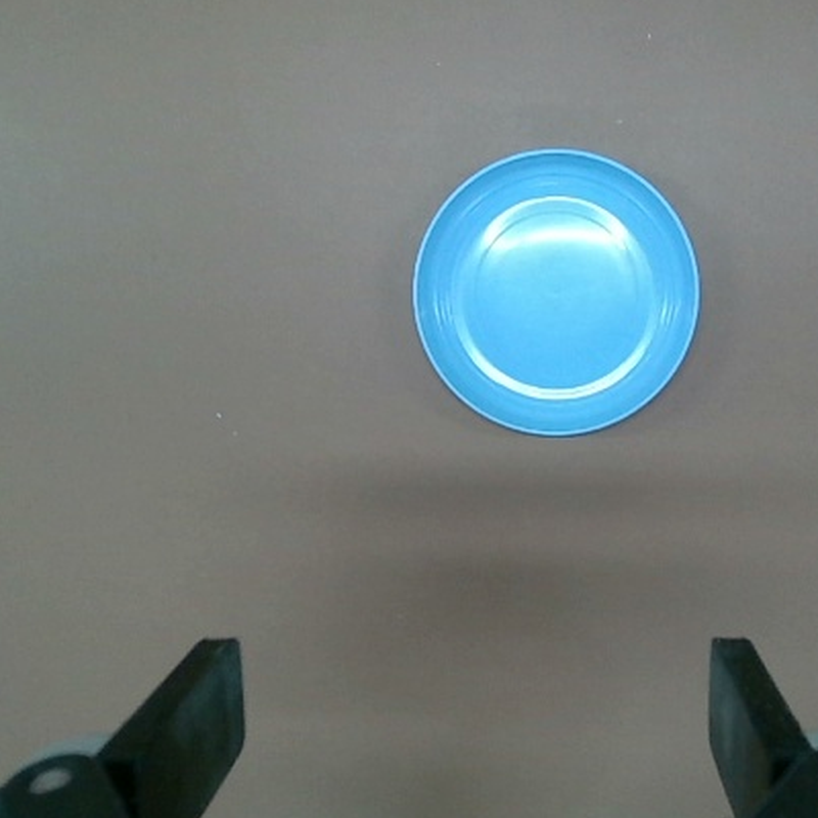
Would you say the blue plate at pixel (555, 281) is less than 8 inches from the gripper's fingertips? No
